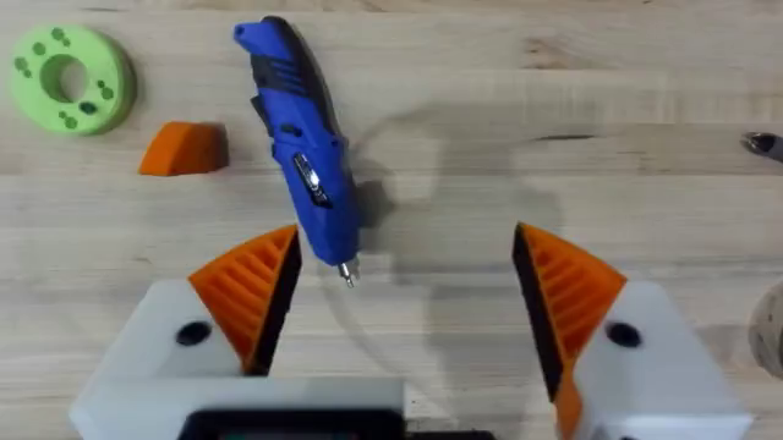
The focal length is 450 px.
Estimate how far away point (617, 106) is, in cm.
39.1
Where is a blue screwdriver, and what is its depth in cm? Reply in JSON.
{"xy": [300, 141], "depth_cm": 34.7}
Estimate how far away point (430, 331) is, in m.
0.412
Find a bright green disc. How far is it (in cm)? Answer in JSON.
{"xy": [72, 78], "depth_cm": 37.2}
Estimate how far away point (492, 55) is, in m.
0.382
